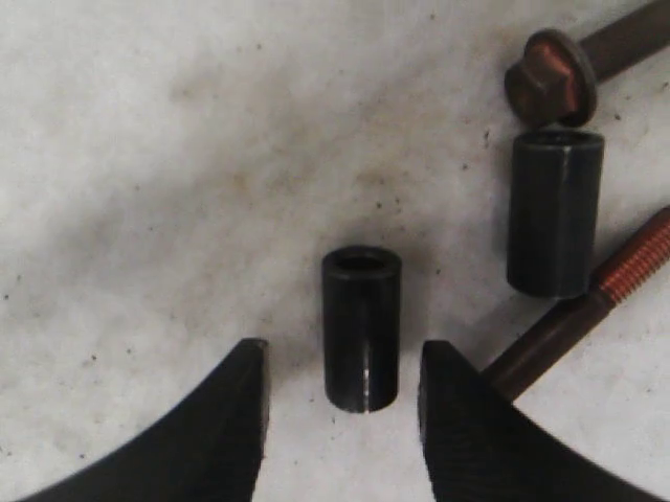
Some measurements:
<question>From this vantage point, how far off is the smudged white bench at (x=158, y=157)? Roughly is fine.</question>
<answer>11 centimeters</answer>
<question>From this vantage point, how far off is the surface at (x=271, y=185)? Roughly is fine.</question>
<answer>11 centimeters</answer>
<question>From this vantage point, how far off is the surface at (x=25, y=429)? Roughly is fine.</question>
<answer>13 centimeters</answer>
